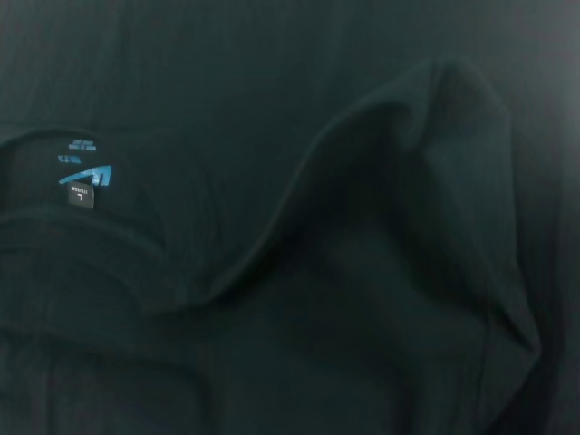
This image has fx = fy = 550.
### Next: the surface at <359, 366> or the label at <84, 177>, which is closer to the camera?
The surface at <359, 366>

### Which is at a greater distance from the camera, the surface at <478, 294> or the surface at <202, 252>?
The surface at <202, 252>

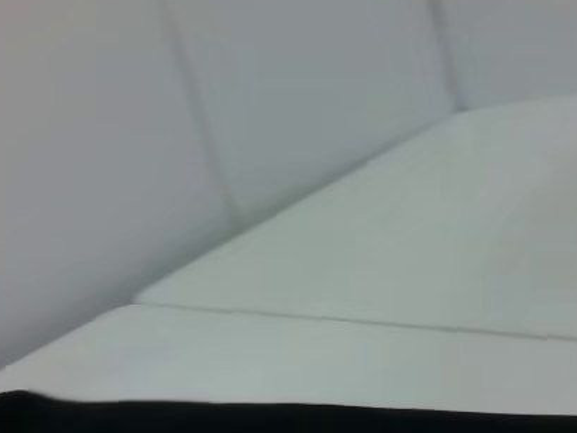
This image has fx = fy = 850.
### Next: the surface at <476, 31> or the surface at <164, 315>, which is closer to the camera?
The surface at <164, 315>

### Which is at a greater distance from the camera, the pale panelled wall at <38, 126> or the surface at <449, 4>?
The surface at <449, 4>

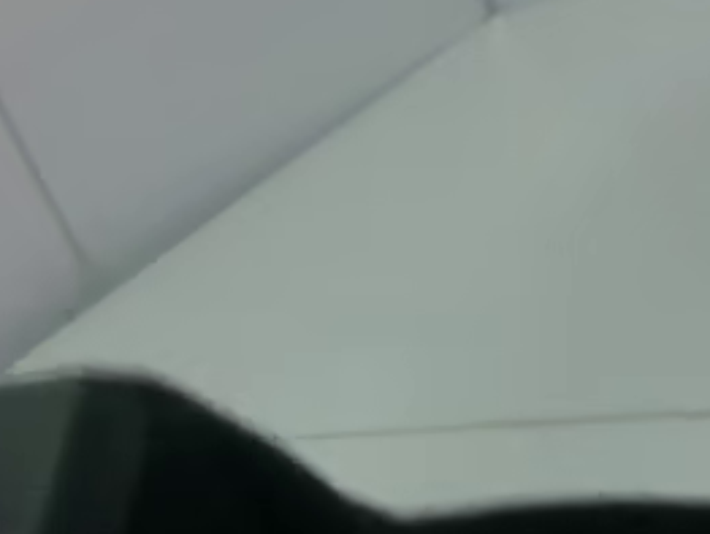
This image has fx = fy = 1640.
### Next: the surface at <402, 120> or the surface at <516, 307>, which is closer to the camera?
The surface at <516, 307>

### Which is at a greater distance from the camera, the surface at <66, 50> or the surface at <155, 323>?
The surface at <66, 50>

